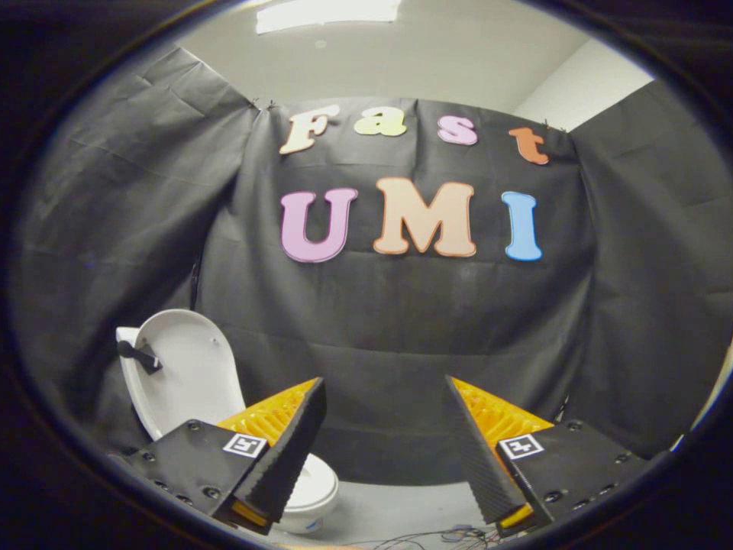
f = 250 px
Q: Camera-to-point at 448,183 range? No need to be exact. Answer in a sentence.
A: By my estimate, the point at 448,183 is 31 in from the camera.
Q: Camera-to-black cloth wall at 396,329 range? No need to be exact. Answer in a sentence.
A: By my estimate, the black cloth wall at 396,329 is 30 in from the camera.
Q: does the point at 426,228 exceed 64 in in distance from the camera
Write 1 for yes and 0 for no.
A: 0
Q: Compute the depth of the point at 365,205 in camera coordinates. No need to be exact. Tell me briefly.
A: The scene depth at the point at 365,205 is 32 in.
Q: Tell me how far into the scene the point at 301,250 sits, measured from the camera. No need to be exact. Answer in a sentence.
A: Along the camera's viewing axis, the point at 301,250 is 33 in out.
